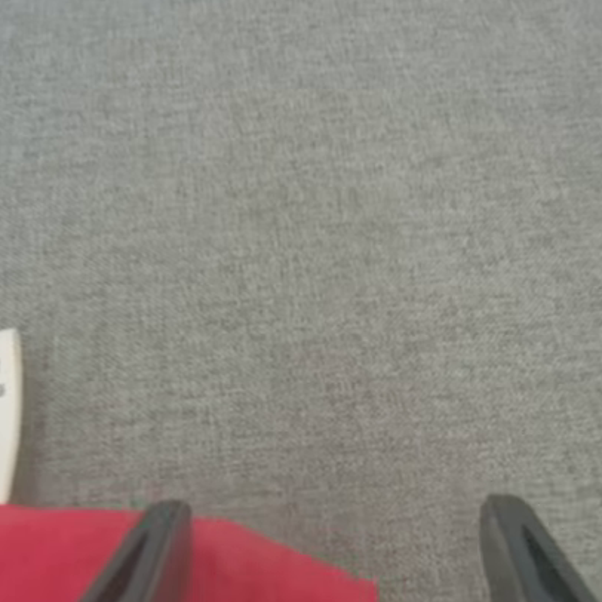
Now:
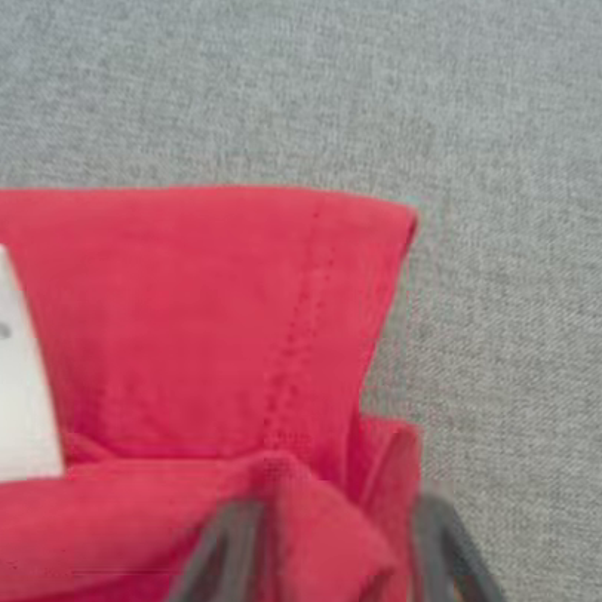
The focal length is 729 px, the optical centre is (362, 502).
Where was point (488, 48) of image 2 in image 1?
[389, 506]
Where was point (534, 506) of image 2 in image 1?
out of view
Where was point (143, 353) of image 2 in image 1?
out of view
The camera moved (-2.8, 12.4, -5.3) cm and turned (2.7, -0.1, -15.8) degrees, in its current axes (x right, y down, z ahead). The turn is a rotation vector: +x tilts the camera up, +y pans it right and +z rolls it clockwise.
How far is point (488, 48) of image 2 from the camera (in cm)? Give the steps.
Match in image 1: (389, 506)
Lens distortion: small
Corrected for the turn = (389, 506) rotated by (-2.7, 0.1, 15.8) degrees = (383, 547)
Shift in y = 547 - 48 = 499 px
Pixels from centre = 547 - 502 = 45 px
Depth = (focal length * move down - pixels from centre * move ahead) / shift = (729 * 12.4 - 45 * (-5.3)) / 499 = (9039.6 - (-238.5)) / 499 = 9278.1 / 499 = 18.6 cm
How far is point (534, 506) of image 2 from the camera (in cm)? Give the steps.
Match in image 1: out of view, so can't triangulate
Depth by eye ~ 14.6 cm
